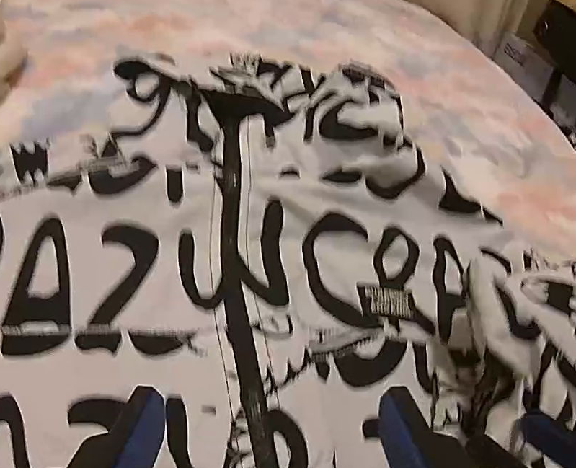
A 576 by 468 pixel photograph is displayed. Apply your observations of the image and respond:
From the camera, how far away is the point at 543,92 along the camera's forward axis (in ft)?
4.136

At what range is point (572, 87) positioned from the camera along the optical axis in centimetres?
117.4

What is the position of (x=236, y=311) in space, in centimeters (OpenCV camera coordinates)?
(-3.3, 5.0, 28.4)

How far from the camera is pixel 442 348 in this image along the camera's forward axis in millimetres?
299

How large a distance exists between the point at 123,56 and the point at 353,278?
1.417 ft

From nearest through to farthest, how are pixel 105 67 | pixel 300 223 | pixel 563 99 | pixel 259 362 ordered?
pixel 259 362 → pixel 300 223 → pixel 105 67 → pixel 563 99

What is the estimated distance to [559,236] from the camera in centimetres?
47.4

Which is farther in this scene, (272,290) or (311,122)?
(311,122)

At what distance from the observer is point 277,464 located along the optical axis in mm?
219

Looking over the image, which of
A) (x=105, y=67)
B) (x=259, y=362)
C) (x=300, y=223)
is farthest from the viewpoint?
(x=105, y=67)

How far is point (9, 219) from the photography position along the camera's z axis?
0.285 metres

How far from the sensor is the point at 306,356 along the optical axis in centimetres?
26.9

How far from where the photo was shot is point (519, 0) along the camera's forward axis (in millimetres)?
1183

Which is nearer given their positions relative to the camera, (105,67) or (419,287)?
(419,287)

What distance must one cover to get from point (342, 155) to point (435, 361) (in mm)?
187

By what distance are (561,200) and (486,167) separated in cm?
13.2

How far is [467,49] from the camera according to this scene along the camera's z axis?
37.79 inches

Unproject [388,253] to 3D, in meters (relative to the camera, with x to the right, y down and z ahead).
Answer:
(0.080, 0.015, 0.352)

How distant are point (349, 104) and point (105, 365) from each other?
30.1 cm

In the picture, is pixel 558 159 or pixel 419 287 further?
pixel 558 159

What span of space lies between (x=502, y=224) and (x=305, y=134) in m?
0.216

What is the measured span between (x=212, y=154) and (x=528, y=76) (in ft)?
4.569

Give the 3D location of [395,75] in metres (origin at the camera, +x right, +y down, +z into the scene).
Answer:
(0.175, -0.261, 0.687)
